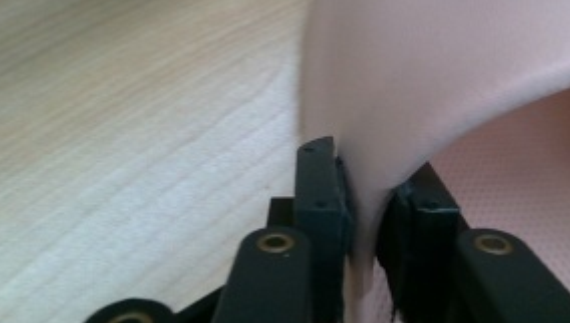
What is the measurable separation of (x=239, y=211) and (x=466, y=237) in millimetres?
77

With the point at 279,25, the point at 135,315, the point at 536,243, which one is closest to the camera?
the point at 135,315

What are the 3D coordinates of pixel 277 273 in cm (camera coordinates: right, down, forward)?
(-0.1, 1.7, 6.7)

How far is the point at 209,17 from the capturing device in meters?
0.153

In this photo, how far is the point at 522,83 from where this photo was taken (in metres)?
0.073

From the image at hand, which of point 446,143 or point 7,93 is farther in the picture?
point 7,93

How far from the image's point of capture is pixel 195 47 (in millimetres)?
150

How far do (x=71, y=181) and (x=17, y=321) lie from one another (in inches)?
1.63

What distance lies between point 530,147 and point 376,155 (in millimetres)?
90

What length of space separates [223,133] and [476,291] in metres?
0.097

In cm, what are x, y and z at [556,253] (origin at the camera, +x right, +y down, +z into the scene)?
(8.7, 3.0, 13.3)

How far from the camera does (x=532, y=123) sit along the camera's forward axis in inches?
5.98

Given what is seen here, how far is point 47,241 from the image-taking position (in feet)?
0.428

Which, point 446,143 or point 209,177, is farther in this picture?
point 209,177

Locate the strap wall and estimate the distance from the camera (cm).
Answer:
(492, 51), 7.8 cm

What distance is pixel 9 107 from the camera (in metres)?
0.140

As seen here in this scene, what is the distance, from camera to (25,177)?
13.5 cm

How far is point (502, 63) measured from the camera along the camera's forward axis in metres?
0.076
